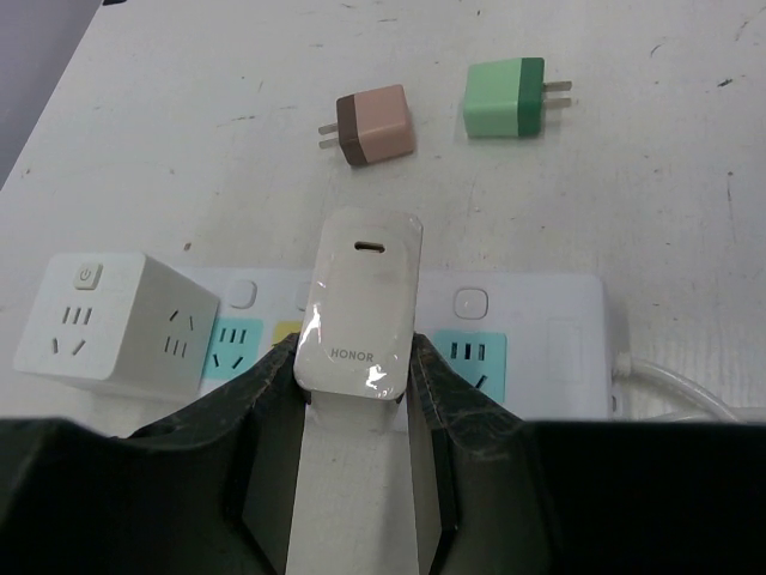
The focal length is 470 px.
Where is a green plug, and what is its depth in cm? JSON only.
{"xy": [504, 102], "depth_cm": 27.0}
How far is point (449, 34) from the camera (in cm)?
33.8
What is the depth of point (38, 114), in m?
0.46
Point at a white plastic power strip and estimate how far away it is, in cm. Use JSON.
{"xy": [552, 316], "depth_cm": 21.3}
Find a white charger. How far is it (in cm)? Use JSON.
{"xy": [354, 344], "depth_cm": 11.8}
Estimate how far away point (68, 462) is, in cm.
3.9
